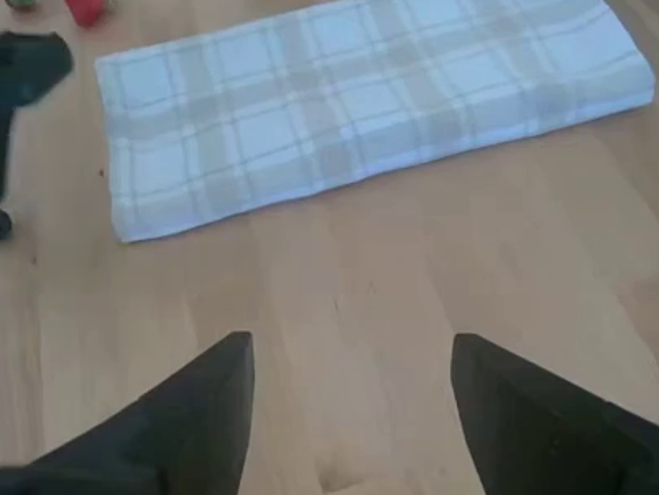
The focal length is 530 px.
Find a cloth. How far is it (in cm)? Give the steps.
Location: (314, 99)
Edge pixels: (110, 151), (623, 29)
Span in the image = √((623 − 110)² + (151 − 29)²) = 527 px
Real span ≈ 35.6 cm
Depth = focal length × real span ÷ span in the image = 530 × 35.6 ÷ 527 = 35.8 cm
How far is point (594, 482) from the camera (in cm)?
6.3
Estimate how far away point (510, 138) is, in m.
0.350
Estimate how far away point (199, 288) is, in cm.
32.8
